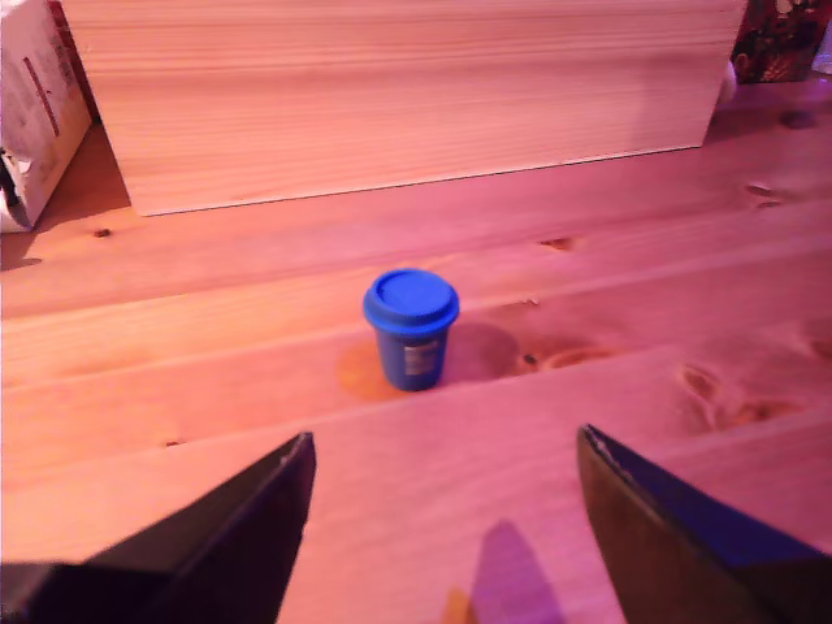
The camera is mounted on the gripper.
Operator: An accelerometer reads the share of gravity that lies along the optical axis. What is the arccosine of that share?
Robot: About 50°
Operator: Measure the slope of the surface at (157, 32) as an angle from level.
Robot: About 86°
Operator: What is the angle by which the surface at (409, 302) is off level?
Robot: About 5°
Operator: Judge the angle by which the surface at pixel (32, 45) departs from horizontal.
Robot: About 86°
